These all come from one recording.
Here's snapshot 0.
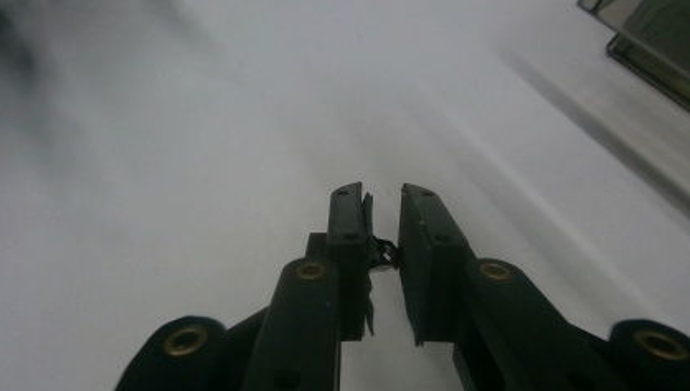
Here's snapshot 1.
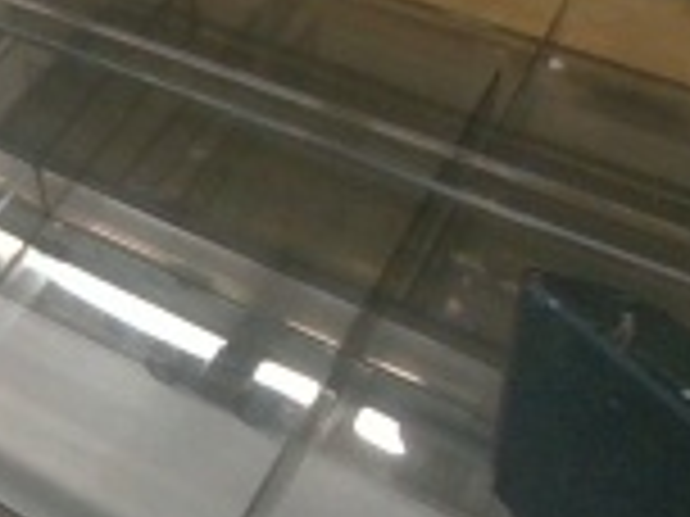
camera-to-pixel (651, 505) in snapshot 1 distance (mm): 85
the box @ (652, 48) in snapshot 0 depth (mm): 117
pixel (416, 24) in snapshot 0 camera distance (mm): 218
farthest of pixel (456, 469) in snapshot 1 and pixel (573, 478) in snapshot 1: pixel (456, 469) in snapshot 1
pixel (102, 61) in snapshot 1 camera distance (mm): 191
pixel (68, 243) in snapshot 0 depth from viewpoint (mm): 162
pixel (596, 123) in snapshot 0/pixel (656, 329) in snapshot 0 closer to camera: pixel (656, 329) in snapshot 0
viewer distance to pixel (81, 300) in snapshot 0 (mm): 151
